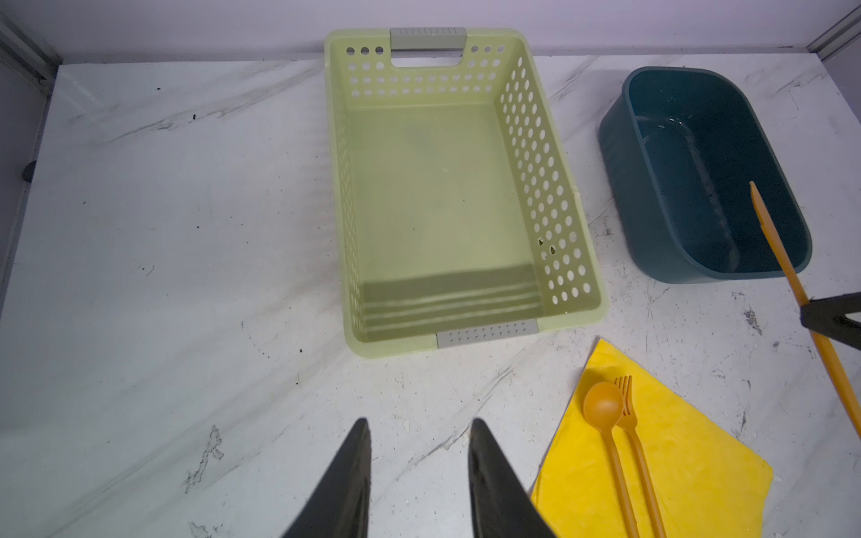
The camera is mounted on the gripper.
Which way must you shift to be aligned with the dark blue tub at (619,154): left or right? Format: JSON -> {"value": "right"}
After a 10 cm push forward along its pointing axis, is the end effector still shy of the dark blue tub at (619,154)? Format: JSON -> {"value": true}
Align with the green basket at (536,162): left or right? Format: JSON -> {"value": "right"}
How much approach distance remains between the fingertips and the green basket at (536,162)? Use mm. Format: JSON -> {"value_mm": 265}
